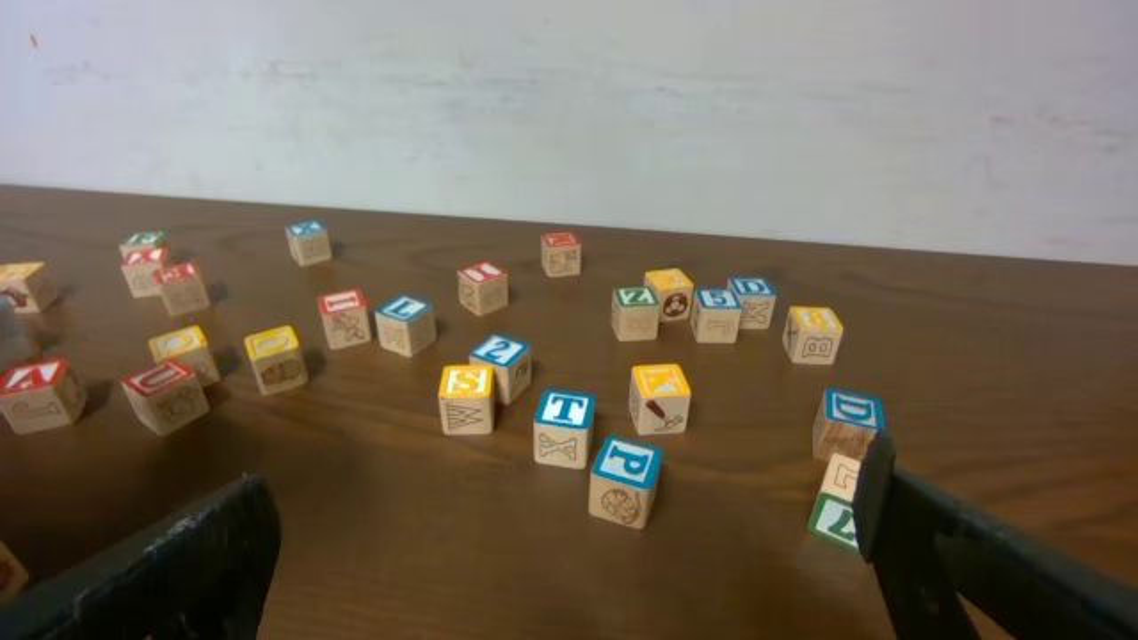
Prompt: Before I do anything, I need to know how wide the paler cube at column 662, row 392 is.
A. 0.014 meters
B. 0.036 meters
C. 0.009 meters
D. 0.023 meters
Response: B.

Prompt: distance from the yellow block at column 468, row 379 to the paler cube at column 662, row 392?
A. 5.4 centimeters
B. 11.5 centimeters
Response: B.

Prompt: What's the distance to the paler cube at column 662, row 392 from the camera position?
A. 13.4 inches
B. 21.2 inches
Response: A.

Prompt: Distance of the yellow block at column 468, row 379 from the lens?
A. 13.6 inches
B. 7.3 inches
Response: A.

